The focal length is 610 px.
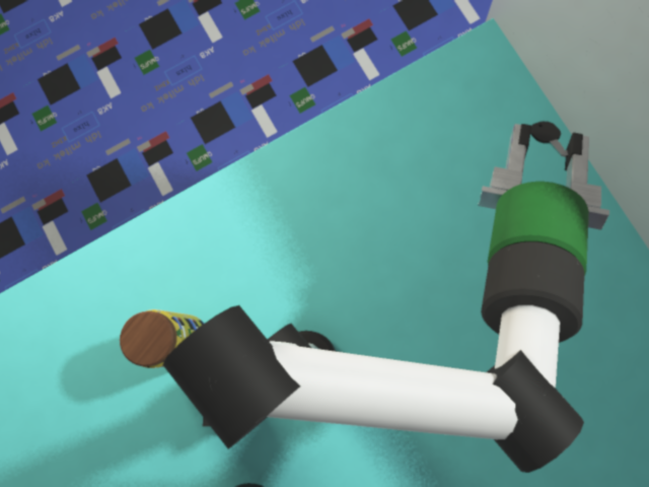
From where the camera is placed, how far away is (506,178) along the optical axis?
51.2 cm

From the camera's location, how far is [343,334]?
74.8cm

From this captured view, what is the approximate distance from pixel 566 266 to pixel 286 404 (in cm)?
22.8

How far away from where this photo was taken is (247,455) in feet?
2.410

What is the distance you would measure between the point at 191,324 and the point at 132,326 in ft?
0.259

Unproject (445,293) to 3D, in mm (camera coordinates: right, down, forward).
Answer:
(150, 62, 746)

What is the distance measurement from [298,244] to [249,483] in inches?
11.59

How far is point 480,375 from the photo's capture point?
0.380 metres

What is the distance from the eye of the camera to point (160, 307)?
77.3cm

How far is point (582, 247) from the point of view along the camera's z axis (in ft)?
1.467

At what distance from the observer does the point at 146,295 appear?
777 millimetres

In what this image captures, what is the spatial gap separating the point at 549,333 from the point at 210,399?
0.235 metres

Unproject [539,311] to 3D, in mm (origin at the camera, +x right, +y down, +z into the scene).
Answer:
(151, 48, 419)

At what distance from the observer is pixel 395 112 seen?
2.588 feet

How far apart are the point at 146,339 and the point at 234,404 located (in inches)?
13.54

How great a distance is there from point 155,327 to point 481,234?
0.402 meters

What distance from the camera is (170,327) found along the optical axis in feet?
2.070

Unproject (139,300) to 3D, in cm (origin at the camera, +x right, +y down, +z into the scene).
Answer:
(-23.3, 7.2, 77.6)
